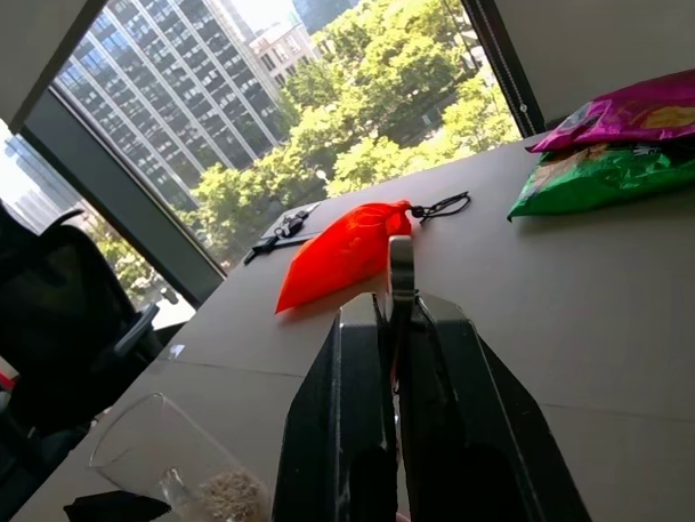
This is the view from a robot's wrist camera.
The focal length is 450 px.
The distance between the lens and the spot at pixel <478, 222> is 49.4cm.
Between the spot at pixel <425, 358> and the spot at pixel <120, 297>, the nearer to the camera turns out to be the spot at pixel <425, 358>.
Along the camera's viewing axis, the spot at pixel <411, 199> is 63.9cm out.
